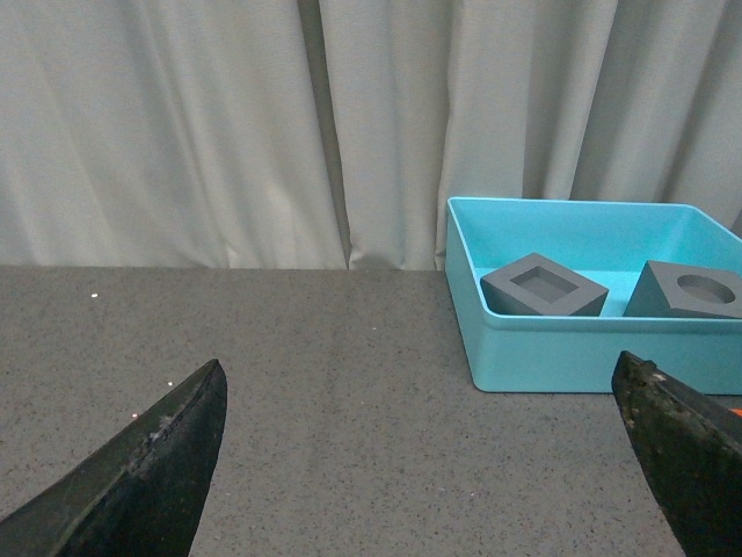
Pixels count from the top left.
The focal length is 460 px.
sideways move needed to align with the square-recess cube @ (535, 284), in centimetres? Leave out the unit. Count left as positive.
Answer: -16.1
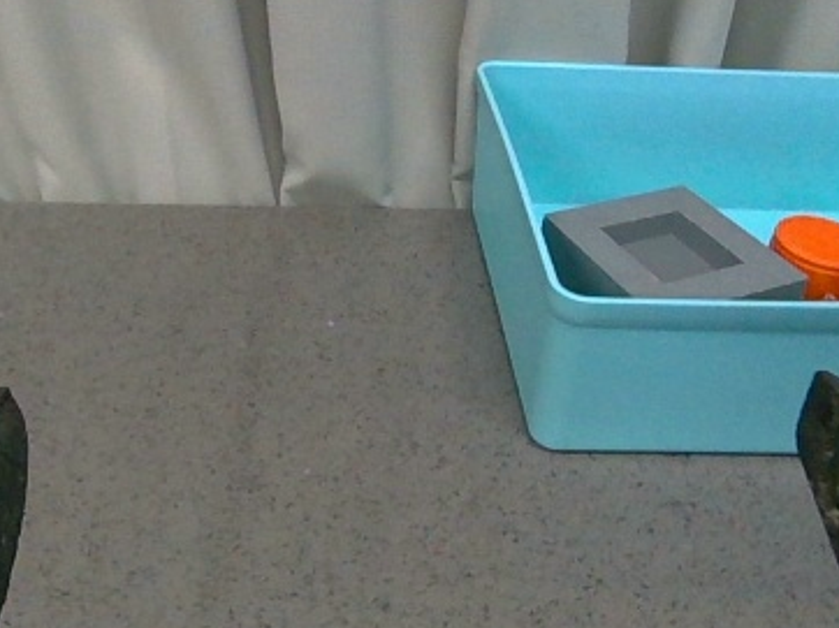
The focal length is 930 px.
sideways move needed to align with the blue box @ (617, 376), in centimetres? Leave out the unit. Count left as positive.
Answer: -12.6
